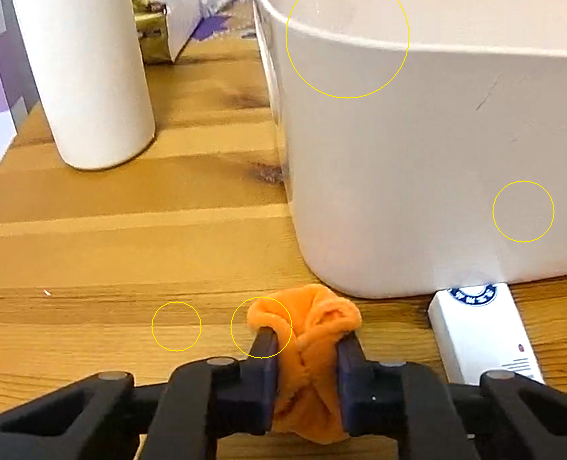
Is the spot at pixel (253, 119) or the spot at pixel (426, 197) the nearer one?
Of the spot at pixel (253, 119) and the spot at pixel (426, 197), the camera is closer to the spot at pixel (426, 197).

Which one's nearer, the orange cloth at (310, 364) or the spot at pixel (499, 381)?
Of the two, the orange cloth at (310, 364) and the spot at pixel (499, 381), the one nearest the camera is the spot at pixel (499, 381).

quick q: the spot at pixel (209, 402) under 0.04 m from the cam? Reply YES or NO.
NO

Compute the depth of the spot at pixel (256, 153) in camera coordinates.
In this image, the depth of the spot at pixel (256, 153) is roughly 0.287 m.

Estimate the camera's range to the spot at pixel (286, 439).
The estimated depth of the spot at pixel (286, 439) from the camera is 0.166 m.

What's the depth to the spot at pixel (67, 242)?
In this image, the depth of the spot at pixel (67, 242) is roughly 0.242 m.

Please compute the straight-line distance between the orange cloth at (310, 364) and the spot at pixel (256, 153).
The estimated distance from the spot at pixel (256, 153) to the orange cloth at (310, 364) is 0.173 m.

